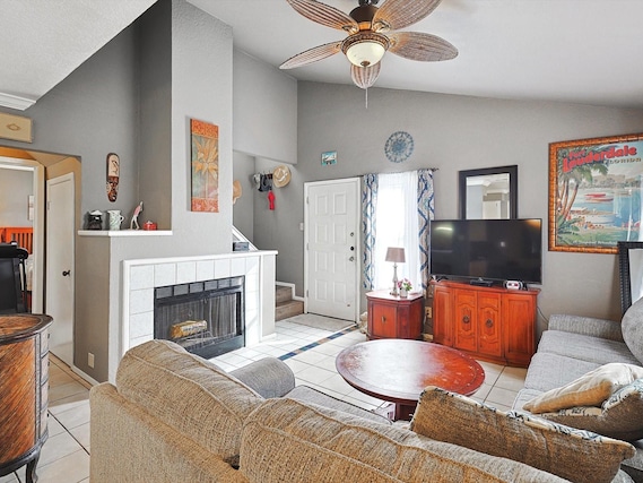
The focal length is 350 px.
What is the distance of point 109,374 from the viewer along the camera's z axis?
3042mm

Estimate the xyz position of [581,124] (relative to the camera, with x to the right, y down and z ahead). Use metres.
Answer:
(2.51, -1.13, 3.40)

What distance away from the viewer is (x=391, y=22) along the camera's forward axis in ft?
6.87

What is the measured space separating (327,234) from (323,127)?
1.63 meters

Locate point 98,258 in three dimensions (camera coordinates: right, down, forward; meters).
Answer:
(-1.94, 0.15, 3.11)

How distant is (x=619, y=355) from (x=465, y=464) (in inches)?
103

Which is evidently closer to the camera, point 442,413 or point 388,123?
point 442,413

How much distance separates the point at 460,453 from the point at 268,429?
1.40 feet

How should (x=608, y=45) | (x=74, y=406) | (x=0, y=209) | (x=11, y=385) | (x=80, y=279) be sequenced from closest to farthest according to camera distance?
(x=11, y=385), (x=608, y=45), (x=74, y=406), (x=80, y=279), (x=0, y=209)

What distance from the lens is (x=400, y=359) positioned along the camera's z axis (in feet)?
7.82

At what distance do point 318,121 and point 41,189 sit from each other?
3613mm

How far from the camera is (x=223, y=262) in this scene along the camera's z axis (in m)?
3.87

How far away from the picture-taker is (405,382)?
6.66 ft

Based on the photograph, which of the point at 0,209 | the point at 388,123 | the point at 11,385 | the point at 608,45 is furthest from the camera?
the point at 0,209

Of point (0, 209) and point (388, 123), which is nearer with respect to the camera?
point (388, 123)

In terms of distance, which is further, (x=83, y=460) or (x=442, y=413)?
(x=83, y=460)

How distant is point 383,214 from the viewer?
4.81 meters

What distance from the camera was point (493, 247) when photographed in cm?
375

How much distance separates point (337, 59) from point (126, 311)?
11.2 feet

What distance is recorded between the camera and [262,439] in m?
0.83

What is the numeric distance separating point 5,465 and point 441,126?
4.64 metres

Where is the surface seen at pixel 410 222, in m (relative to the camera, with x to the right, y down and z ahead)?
(1.15, -0.25, 4.56)

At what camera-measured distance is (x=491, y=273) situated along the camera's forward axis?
12.3 ft
